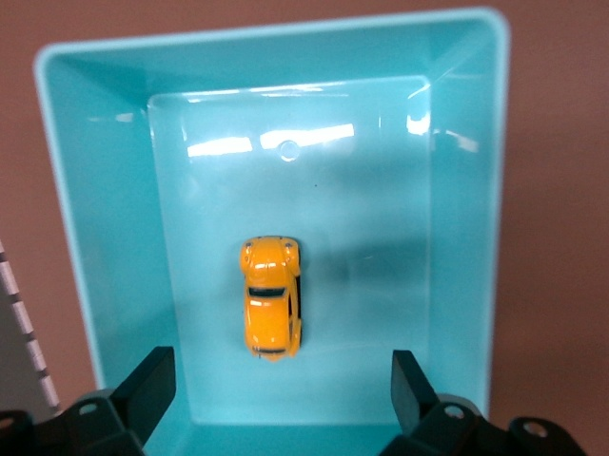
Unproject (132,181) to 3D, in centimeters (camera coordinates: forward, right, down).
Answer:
(27.6, -13.1, -3.8)

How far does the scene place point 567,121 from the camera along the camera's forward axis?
10.86 inches

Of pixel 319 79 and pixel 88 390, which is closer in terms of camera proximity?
pixel 319 79

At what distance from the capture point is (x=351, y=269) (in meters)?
0.31

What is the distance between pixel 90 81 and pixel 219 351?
0.770 ft

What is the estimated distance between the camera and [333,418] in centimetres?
33.8

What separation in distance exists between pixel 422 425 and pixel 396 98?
23.8cm

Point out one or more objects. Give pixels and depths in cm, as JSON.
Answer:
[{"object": "tiny yellow beetle-shaped toy car", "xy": [271, 310], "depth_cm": 27.9}]

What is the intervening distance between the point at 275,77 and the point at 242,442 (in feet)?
1.01

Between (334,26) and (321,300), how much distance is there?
21.0cm

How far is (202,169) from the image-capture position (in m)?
0.30

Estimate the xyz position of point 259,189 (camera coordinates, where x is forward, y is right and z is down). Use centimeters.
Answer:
(30.0, -3.9, -3.5)

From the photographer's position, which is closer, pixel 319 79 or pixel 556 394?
pixel 319 79

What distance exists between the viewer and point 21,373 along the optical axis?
349 mm

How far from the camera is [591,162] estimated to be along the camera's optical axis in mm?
280

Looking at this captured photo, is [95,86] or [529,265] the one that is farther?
[529,265]

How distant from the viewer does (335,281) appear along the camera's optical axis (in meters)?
0.31

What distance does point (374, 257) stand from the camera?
0.30m
